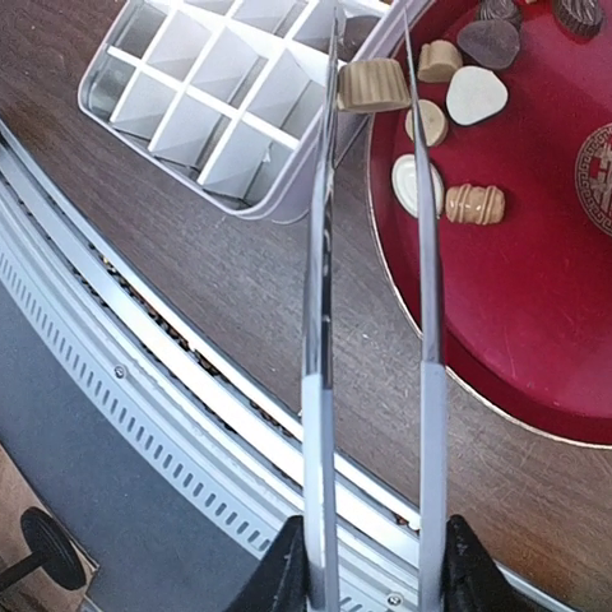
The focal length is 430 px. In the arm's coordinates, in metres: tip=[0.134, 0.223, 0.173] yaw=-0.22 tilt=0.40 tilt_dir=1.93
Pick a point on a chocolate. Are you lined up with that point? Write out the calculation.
Chocolate: pixel (488, 41)
Going straight down, the gripper lands at: (376, 534)
Offset right in the picture ≈ 0.036 m
Offset up in the picture ≈ 0.188 m
Picture right, in the arm's axes = (cos(yaw), sin(yaw)) = (cos(-0.22), sin(-0.22)) = (0.976, -0.218)
Picture up, in the arm's axes = (-sin(yaw), cos(yaw)) = (0.218, 0.976)
Move = offset right × picture right + offset up × picture up = 0.036 × (0.976, -0.218) + 0.188 × (0.218, 0.976) = (0.076, 0.176) m
Target = tip + move = (0.134, 0.223) + (0.076, 0.176) = (0.210, 0.399) m
Length of the move = √(0.076² + 0.176²) = 0.192 m
Lined up (within 0.02 m)? 0.192 ≥ 0.02, so no
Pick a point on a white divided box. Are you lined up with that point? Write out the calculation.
White divided box: pixel (212, 86)
Going straight down, the gripper lands at: (376, 534)
Offset right in the picture ≈ -0.128 m
Offset up in the picture ≈ 0.177 m
Picture right, in the arm's axes = (cos(yaw), sin(yaw)) = (cos(-0.22), sin(-0.22)) = (0.976, -0.218)
Picture up, in the arm's axes = (-sin(yaw), cos(yaw)) = (0.218, 0.976)
Move = offset right × picture right + offset up × picture up = -0.128 × (0.976, -0.218) + 0.177 × (0.218, 0.976) = (-0.086, 0.201) m
Target = tip + move = (0.134, 0.223) + (-0.086, 0.201) = (0.048, 0.424) m
Length of the move = √((-0.086)² + 0.201²) = 0.219 m
Lined up (within 0.02 m)? 0.219 ≥ 0.02, so no
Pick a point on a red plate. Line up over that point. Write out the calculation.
Red plate: pixel (608, 313)
Going straight down, the gripper lands at: (376, 534)
Offset right in the picture ≈ 0.100 m
Offset up in the picture ≈ 0.037 m
Picture right, in the arm's axes = (cos(yaw), sin(yaw)) = (cos(-0.22), sin(-0.22)) = (0.976, -0.218)
Picture up, in the arm's axes = (-sin(yaw), cos(yaw)) = (0.218, 0.976)
Move = offset right × picture right + offset up × picture up = 0.100 × (0.976, -0.218) + 0.037 × (0.218, 0.976) = (0.106, 0.014) m
Target = tip + move = (0.134, 0.223) + (0.106, 0.014) = (0.240, 0.237) m
Length of the move = √(0.106² + 0.014²) = 0.107 m
Lined up before moving (within 0.02 m)? 0.107 ≥ 0.02, so no
